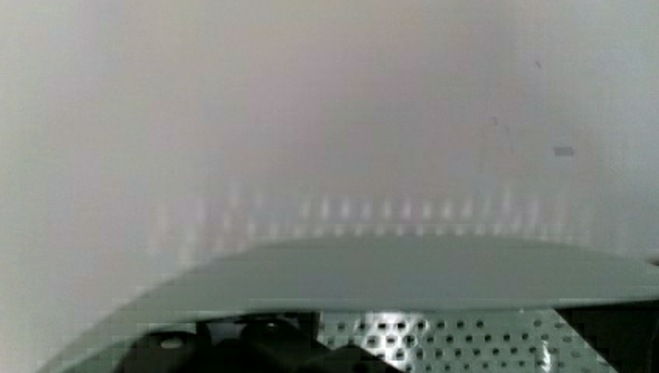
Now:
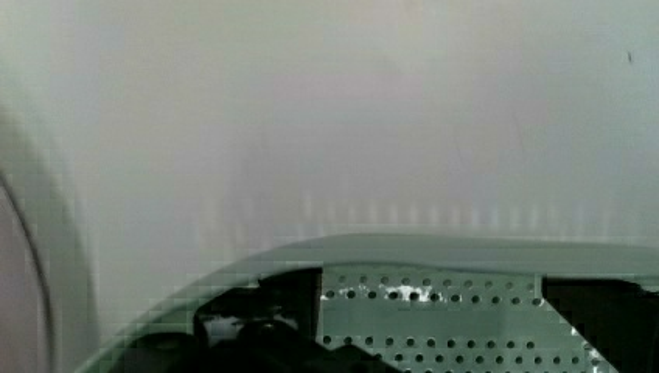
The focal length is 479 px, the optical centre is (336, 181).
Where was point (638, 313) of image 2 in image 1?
on the gripper
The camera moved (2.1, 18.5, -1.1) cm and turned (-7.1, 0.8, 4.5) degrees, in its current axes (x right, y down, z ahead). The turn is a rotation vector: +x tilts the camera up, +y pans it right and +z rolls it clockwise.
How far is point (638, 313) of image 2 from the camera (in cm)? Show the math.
In image 1: it moves with the camera, so can't triangulate
Estimated depth: about 12.0 cm
